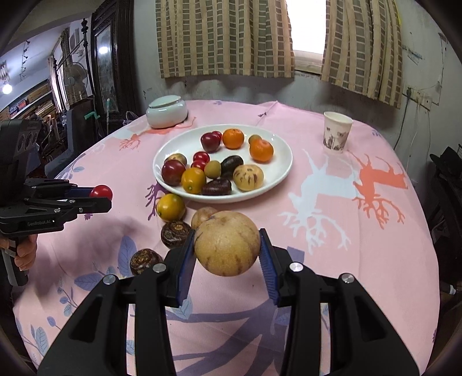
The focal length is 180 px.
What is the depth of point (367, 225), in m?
0.199
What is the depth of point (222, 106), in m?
0.596
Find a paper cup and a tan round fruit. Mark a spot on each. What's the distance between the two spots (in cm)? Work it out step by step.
Paper cup: pixel (337, 124), depth ≈ 30.4 cm
Tan round fruit: pixel (227, 240), depth ≈ 9.1 cm
Difference across the image ≈ 28.0 cm
Depth difference = 30.4 − 9.1 = 21.3 cm
Straight-line distance = √(difference across the image² + depth difference²) = √(28.0² + 21.3²) = 35.2 cm
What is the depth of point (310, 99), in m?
0.855
